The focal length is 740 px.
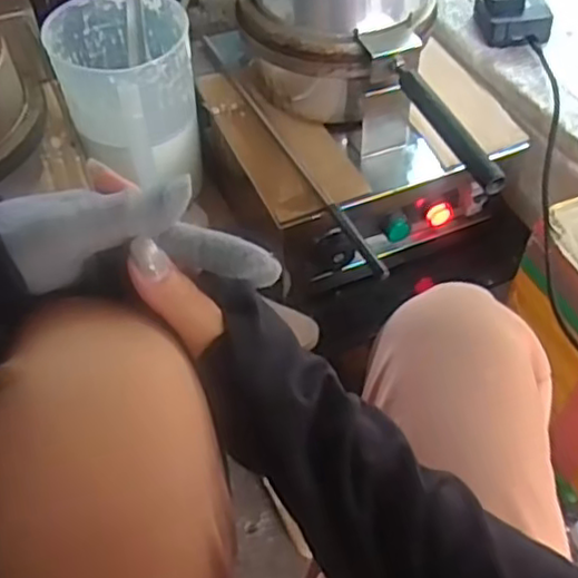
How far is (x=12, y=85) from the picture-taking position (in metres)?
0.62

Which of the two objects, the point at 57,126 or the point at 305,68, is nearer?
the point at 305,68

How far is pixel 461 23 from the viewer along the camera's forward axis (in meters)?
0.84

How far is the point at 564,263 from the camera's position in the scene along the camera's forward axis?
0.62 metres

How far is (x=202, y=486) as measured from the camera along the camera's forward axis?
311mm

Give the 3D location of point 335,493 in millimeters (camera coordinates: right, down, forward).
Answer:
(21, 89, 323)

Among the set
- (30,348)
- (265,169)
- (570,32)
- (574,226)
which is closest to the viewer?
(30,348)

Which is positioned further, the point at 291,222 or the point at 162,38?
the point at 162,38

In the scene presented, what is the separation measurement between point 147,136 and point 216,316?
408 mm

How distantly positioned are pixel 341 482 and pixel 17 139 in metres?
0.43

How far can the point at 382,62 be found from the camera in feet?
2.10

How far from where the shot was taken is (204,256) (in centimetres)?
33.1

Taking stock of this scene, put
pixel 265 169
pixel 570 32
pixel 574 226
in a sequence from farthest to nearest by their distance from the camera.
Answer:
pixel 570 32
pixel 265 169
pixel 574 226

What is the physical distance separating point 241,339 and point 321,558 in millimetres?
103

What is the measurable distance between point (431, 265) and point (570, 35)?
0.31 metres

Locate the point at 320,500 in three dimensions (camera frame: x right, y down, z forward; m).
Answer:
(0.014, 0.092, 0.323)

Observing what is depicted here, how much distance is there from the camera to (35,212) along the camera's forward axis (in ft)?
1.00

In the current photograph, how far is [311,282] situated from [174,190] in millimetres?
425

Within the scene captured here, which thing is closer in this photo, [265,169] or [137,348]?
[137,348]

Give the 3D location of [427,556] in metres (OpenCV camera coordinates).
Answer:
(0.059, 0.113, 0.313)

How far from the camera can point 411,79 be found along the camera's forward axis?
24.97 inches

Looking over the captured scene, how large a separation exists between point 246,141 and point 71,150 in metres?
0.18

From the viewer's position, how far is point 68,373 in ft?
0.95
